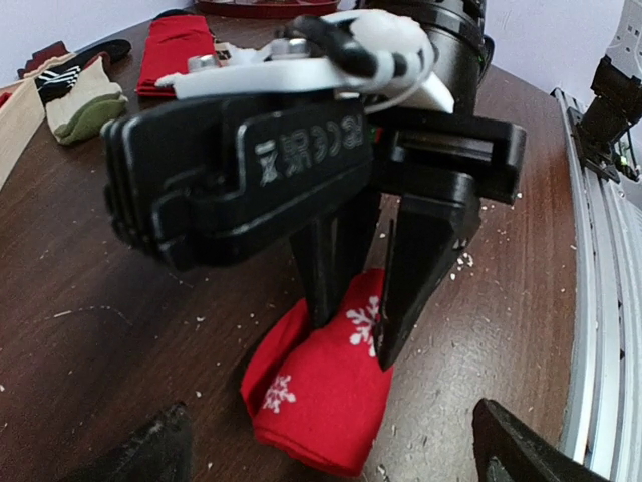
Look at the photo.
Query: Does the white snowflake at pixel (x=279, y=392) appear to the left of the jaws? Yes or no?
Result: Yes
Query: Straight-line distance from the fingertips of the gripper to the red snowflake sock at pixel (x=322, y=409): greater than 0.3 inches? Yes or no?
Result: Yes
